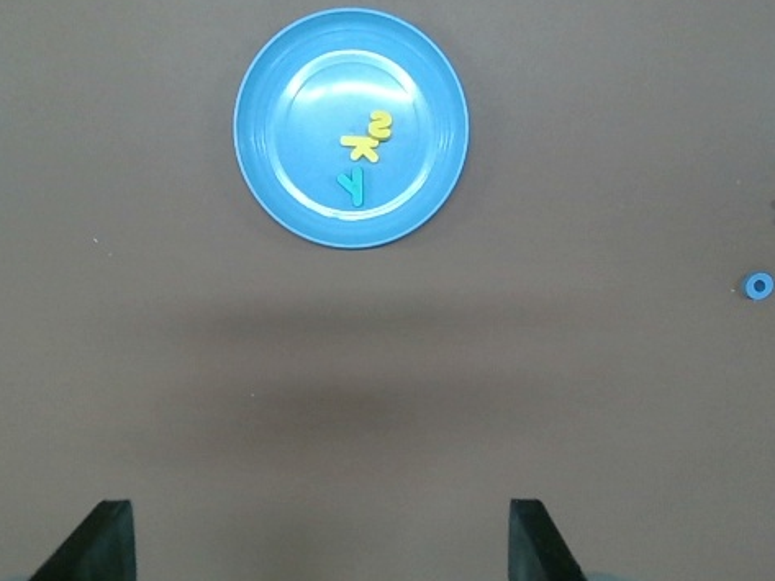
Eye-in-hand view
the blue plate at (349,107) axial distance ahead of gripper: 39.8 cm.
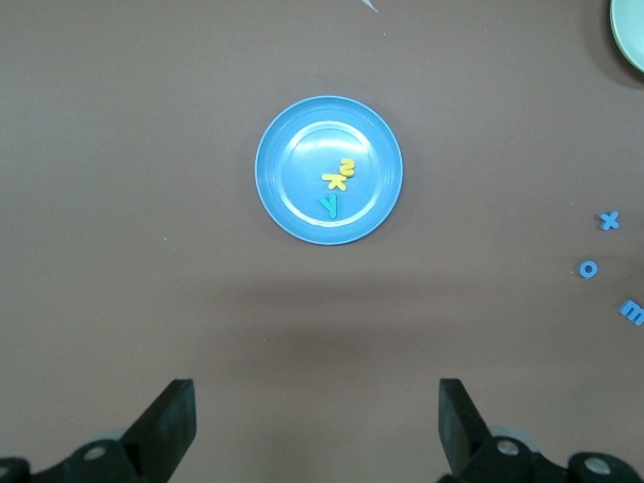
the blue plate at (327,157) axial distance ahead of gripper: 41.5 cm.
